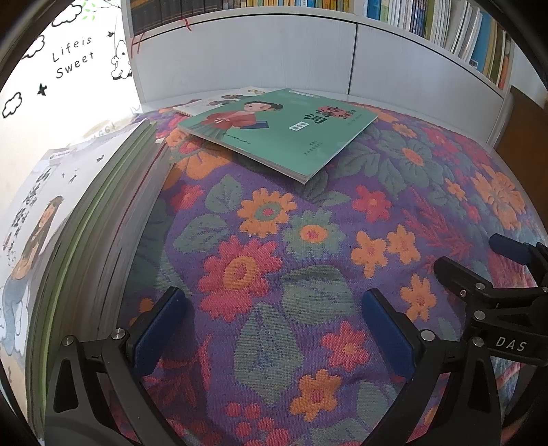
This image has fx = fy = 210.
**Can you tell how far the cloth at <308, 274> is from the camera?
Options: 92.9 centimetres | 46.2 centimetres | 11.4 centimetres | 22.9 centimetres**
11.4 centimetres

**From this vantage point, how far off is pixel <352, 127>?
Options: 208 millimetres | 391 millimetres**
208 millimetres

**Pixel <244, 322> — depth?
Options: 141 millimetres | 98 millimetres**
98 millimetres

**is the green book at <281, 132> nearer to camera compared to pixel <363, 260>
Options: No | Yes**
No

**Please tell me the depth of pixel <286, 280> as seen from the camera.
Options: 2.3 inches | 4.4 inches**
4.4 inches

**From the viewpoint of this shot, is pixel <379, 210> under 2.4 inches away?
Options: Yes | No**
No

